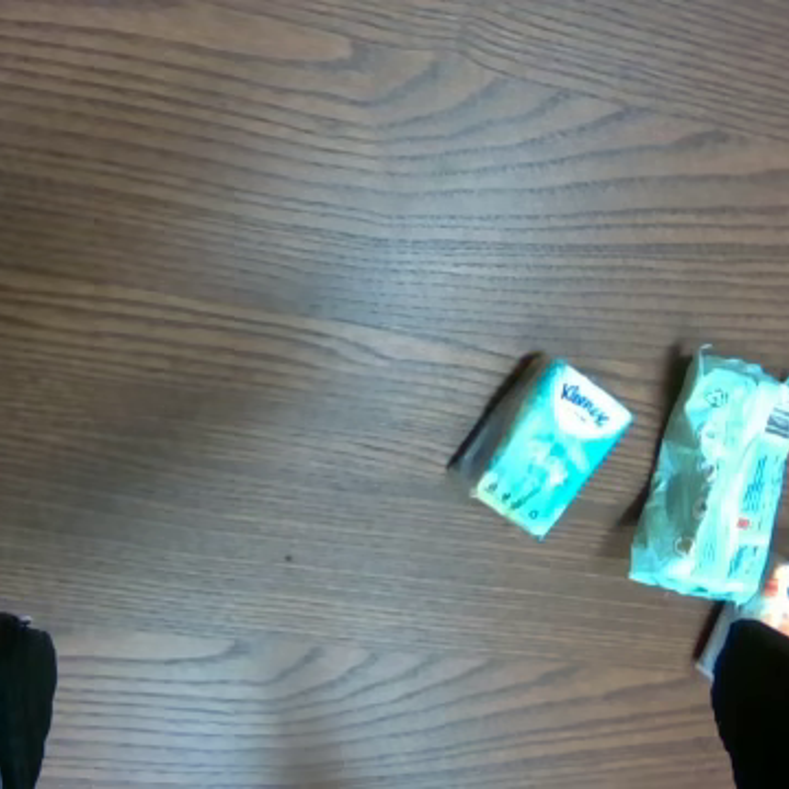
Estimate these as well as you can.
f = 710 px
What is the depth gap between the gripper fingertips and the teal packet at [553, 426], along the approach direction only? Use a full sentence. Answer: The approach-axis offset between the TCP and the teal packet at [553, 426] is 8.4 in.
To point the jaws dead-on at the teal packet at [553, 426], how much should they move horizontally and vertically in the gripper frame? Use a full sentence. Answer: Aligning the claw with the teal packet at [553, 426] in the gripper's own frame takes 3.1 in right and 3.3 in down.
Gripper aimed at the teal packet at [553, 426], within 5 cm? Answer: No
